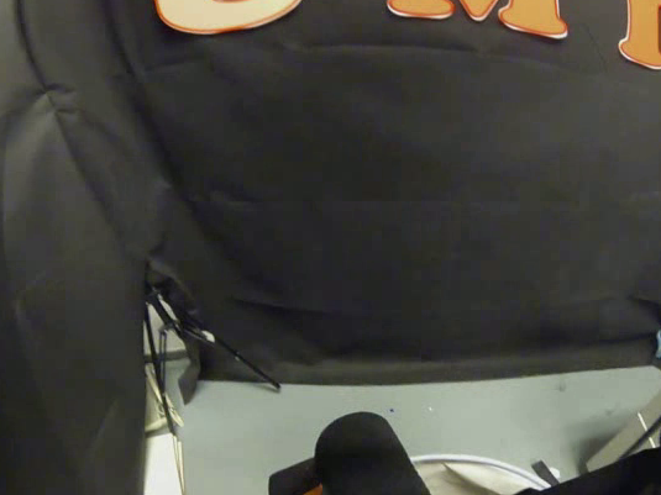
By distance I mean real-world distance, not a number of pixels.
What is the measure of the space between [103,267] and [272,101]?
1.925 feet

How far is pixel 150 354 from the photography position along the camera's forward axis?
1.105 m

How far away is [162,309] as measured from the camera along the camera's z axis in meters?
1.055

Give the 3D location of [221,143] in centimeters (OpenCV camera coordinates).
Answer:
(-23.5, -26.6, 82.3)

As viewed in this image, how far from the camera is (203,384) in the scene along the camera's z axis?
1.215 meters

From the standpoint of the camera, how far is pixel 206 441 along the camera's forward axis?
0.999 meters

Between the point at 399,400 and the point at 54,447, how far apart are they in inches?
37.62

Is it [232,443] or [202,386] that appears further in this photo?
[202,386]

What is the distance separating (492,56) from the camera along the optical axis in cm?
67.1

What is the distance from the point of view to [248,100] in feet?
2.515

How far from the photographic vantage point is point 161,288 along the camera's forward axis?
1025 mm

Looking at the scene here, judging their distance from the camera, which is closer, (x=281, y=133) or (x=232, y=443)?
(x=281, y=133)

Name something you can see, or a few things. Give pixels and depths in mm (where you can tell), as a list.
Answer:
- grey floor (441, 420): 1017 mm
- round white-rimmed laundry hamper (471, 469)

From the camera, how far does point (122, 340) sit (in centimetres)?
92.6

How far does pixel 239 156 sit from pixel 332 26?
0.375 metres

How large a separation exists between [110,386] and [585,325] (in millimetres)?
1364

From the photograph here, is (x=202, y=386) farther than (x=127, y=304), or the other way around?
(x=202, y=386)

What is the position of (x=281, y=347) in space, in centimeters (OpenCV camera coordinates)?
(-14.9, 33.4, 113.1)
